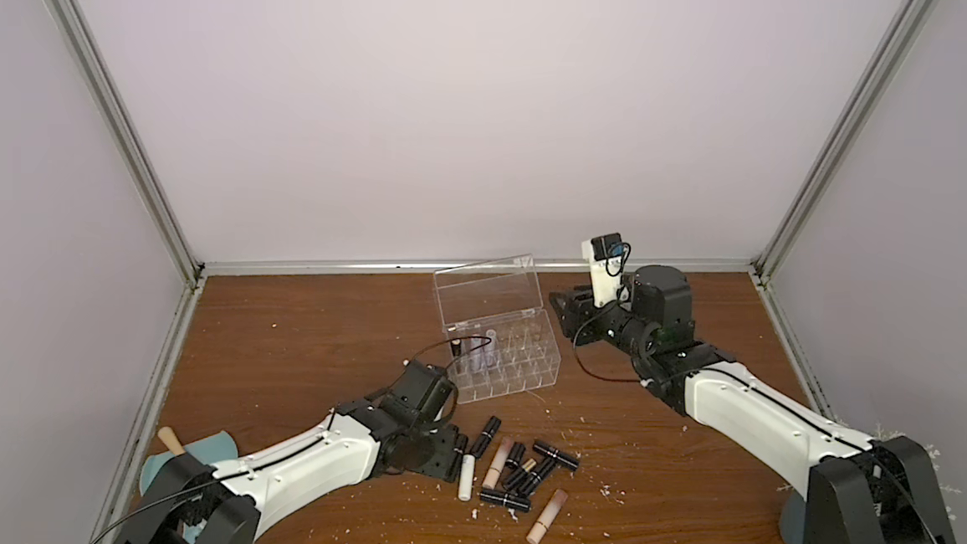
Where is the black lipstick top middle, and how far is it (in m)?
(493, 425), 0.987 m
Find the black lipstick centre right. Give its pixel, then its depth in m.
(525, 489), 0.917 m
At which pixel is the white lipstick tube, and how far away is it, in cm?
(466, 479), 93.1 cm
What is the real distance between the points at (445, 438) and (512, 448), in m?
0.184
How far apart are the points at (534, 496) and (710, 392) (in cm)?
38.1
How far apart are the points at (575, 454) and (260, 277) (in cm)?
72.9
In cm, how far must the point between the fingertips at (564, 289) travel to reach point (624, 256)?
14.3
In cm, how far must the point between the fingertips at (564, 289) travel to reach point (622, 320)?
14.6
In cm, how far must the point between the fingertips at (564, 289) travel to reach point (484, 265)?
18.1
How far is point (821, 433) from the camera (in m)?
0.518
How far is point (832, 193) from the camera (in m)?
1.076
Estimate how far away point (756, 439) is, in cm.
56.7
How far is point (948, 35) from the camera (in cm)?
86.9
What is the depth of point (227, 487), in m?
0.486
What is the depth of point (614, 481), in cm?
93.6
